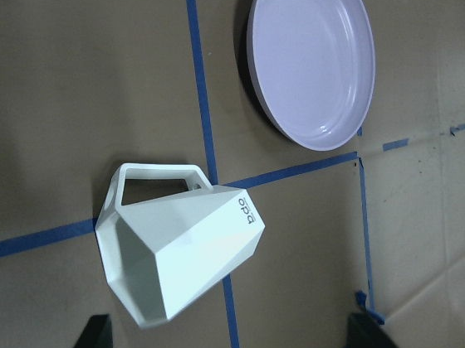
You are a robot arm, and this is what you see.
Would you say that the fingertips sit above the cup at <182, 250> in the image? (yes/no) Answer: no
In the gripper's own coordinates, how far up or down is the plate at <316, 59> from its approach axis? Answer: up 16.0 centimeters
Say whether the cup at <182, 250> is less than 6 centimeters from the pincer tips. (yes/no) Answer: no
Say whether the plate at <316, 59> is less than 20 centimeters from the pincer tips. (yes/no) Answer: no
